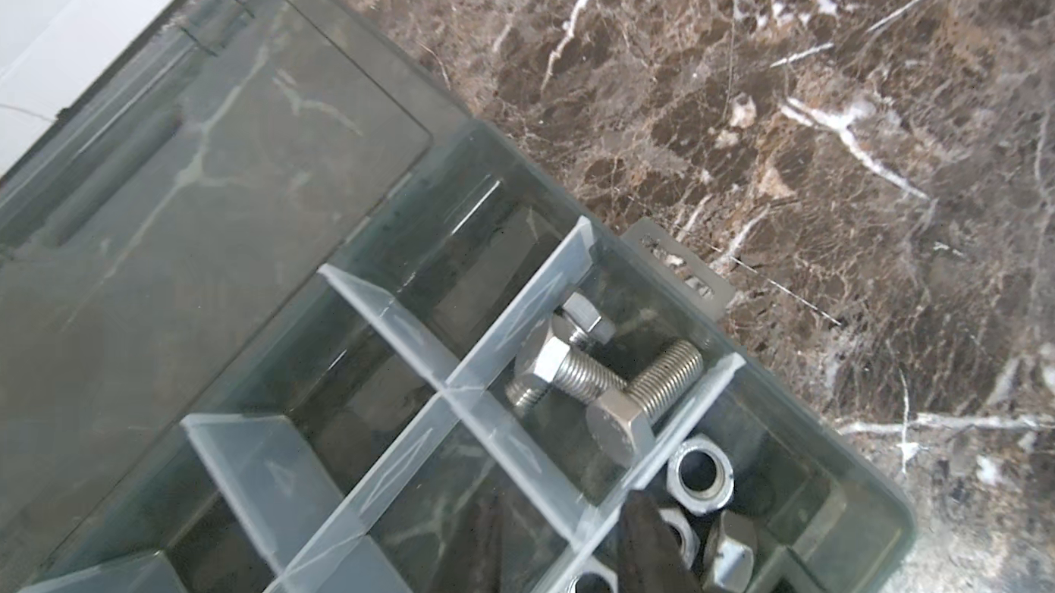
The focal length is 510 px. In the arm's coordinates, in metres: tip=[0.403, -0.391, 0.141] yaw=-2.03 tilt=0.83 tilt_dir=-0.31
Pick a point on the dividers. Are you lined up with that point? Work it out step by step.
Dividers: pixel (380, 318)
Where the gripper would land if it went straight down: (603, 471)
Offset right in the image ~ -0.071 m
Offset up in the image ~ 0.050 m
Image right, in the arm's axes = (cos(yaw), sin(yaw)) = (cos(-2.03), sin(-2.03)) = (-0.443, -0.896)
Image up, in the arm's axes = (-sin(yaw), cos(yaw)) = (0.896, -0.443)
Move = offset right * image right + offset up * image up = -0.071 * (-0.443, -0.896) + 0.050 * (0.896, -0.443) = (0.076, 0.041) m
New position = tip + move = (0.403, -0.391) + (0.076, 0.041) = (0.479, -0.350) m
Length of the move = sqrt(0.076**2 + 0.041**2) = 0.086 m
Lined up (within 0.02 m)? 0.086 >= 0.02, so no
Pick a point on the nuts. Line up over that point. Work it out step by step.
Nuts: pixel (702, 473)
Where the gripper would land if it went straight down: (603, 471)
Offset right in the image ~ 0.039 m
Offset up in the image ~ -0.001 m
Image right, in the arm's axes = (cos(yaw), sin(yaw)) = (cos(-2.03), sin(-2.03)) = (-0.443, -0.896)
Image up, in the arm's axes = (-sin(yaw), cos(yaw)) = (0.896, -0.443)
Move = offset right * image right + offset up * image up = 0.039 * (-0.443, -0.896) + (-0.001) * (0.896, -0.443) = (-0.018, -0.035) m
New position = tip + move = (0.403, -0.391) + (-0.018, -0.035) = (0.385, -0.426) m
Length of the move = sqrt((-0.018)**2 + (-0.035)**2) = 0.039 m
Lined up before the move (within 0.02 m)? 0.039 >= 0.02, so no
